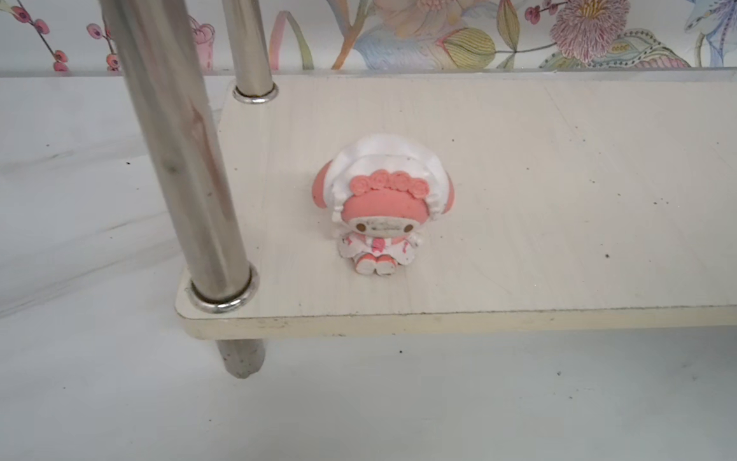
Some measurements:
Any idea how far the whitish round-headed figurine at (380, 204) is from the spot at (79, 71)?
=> 471 mm.
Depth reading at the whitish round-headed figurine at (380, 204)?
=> 172 mm.
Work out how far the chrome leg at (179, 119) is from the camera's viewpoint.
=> 132 mm.
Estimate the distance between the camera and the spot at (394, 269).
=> 200 mm.
